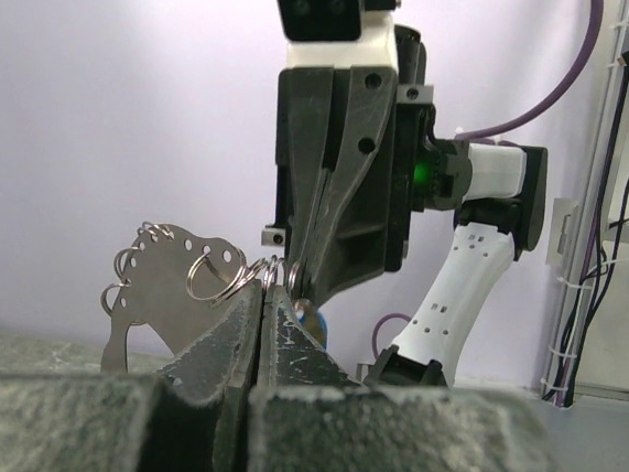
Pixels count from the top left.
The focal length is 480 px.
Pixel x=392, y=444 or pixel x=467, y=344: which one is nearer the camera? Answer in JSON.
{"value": "pixel x=392, y=444"}
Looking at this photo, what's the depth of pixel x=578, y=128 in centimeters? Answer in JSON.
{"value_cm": 70.3}
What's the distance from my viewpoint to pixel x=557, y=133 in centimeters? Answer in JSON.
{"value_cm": 70.8}
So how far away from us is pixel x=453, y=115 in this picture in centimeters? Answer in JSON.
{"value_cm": 71.1}
